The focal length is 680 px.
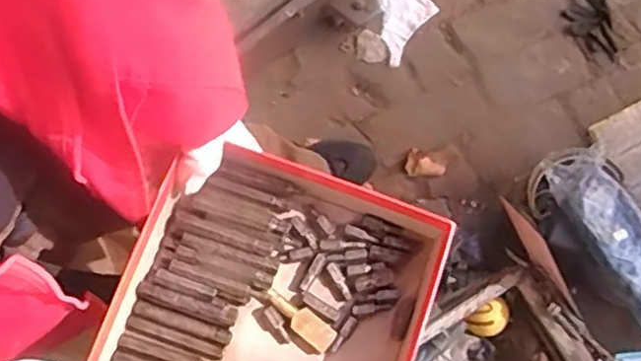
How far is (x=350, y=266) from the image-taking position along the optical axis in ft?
1.667

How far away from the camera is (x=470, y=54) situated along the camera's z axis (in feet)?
4.566

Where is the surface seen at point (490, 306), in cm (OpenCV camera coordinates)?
(14.3, 10.7, 58.7)

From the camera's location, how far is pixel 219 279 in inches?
19.34

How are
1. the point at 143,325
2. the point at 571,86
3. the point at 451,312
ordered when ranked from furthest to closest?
1. the point at 571,86
2. the point at 451,312
3. the point at 143,325

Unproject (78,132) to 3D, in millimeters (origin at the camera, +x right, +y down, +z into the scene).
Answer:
(-129, -25, 358)

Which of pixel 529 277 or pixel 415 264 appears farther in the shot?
pixel 529 277

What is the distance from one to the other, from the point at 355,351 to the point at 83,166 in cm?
23.7

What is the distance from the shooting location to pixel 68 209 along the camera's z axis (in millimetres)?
411

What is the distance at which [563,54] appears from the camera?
139.3 cm

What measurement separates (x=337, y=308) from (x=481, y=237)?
863 millimetres

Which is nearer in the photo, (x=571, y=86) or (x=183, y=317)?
(x=183, y=317)

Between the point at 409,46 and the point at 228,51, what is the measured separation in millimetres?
968

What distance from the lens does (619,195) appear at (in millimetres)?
1108

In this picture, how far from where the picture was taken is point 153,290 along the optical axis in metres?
0.487

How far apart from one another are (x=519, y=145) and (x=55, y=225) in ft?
3.553

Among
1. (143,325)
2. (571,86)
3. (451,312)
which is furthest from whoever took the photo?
(571,86)

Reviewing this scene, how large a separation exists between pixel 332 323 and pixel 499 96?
3.221ft

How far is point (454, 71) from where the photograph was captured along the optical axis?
1384 millimetres

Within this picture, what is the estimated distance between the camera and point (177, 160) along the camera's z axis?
0.472 metres

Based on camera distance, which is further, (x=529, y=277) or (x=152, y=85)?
(x=529, y=277)

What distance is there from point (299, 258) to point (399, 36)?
95.8 cm

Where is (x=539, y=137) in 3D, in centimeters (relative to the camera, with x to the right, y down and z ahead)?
(42.1, -8.2, 134.5)
